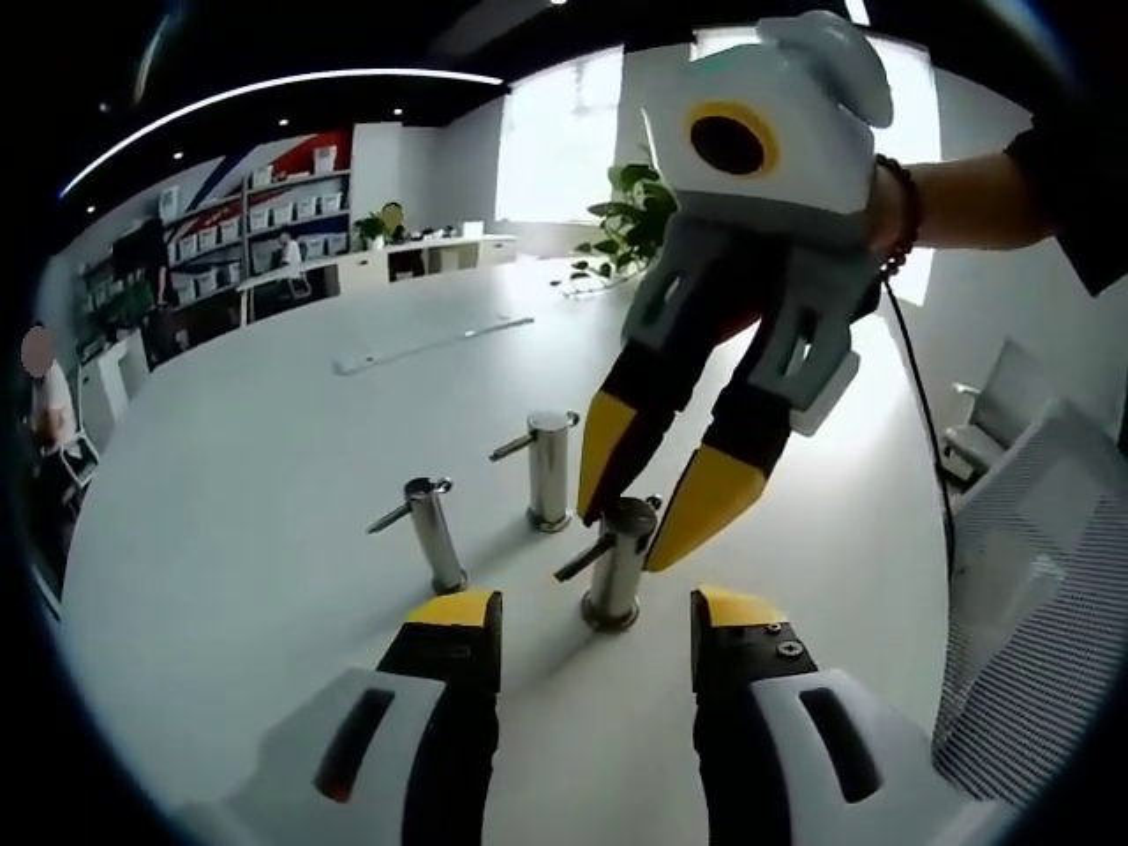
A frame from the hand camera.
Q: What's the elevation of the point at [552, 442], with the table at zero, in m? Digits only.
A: 0.06
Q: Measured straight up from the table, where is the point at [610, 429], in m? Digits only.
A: 0.09
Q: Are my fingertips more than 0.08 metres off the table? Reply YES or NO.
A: NO
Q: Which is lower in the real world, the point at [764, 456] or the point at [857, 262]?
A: point at [764, 456]
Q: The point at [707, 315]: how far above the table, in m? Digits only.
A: 0.13
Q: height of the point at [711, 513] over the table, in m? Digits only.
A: 0.08
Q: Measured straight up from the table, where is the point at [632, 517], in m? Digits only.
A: 0.06
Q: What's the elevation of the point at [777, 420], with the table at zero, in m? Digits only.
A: 0.11
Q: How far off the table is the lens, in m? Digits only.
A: 0.15
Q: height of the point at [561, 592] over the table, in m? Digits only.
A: 0.00
